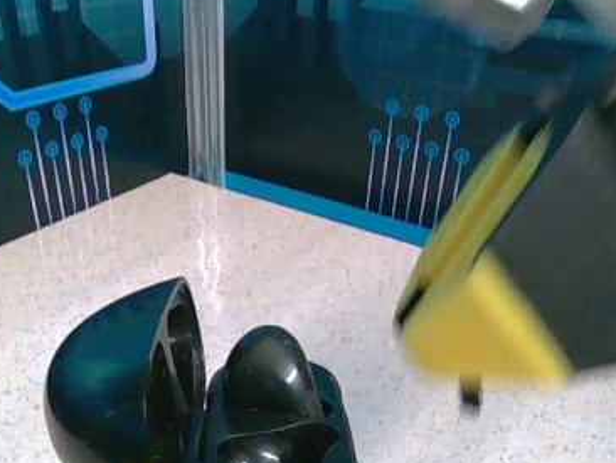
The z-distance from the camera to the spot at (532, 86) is 27.4 inches.
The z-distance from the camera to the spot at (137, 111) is 33.1 inches.
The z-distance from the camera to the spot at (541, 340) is 5.8 inches.
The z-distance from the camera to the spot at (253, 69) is 34.6 inches.
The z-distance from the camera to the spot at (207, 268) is 26.8 inches.
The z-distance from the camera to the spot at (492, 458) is 17.9 inches.
